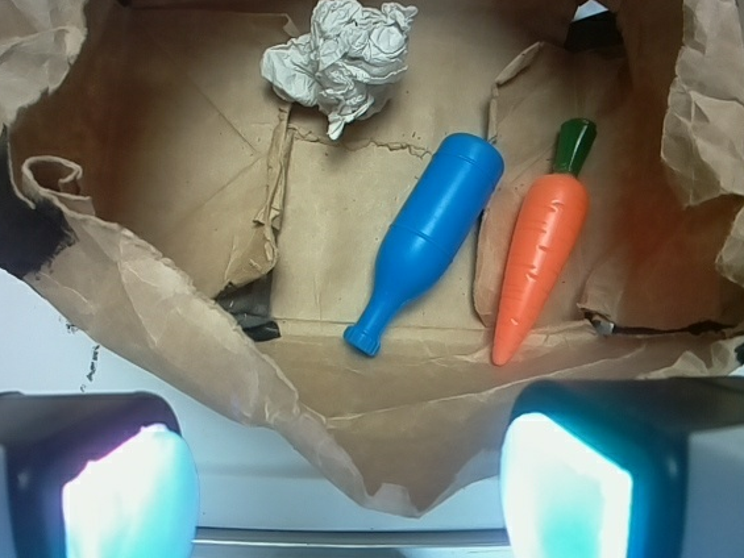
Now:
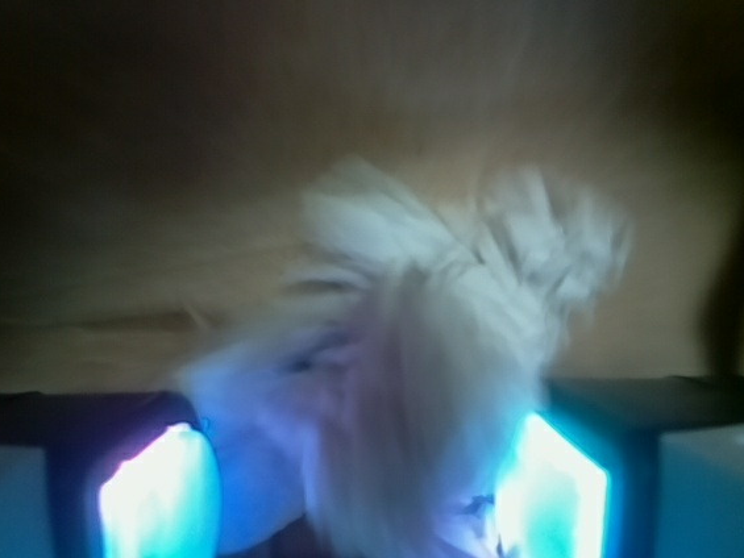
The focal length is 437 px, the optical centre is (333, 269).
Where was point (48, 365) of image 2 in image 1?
[218, 38]
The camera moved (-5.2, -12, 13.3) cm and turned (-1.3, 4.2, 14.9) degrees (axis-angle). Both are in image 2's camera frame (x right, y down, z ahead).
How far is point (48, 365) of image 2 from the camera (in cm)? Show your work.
In image 1: (218, 38)
Lens distortion: too large to triangulate
Estimated depth: about 7.7 cm
